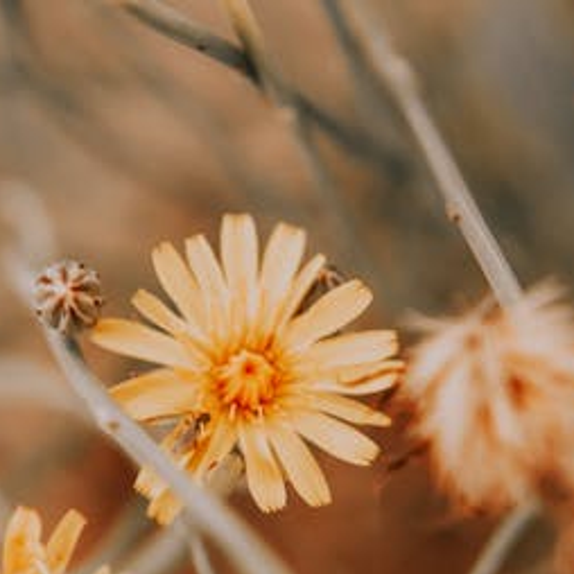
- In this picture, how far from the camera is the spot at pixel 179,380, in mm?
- That's 169 millimeters.
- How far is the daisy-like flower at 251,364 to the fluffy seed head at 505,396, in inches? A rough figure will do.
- The distance is about 1 inch.
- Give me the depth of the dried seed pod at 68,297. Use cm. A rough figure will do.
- Roughly 16 centimeters.
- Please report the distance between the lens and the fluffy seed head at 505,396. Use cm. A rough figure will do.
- I'd estimate 16 centimeters.
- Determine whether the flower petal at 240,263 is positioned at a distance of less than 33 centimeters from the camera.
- yes
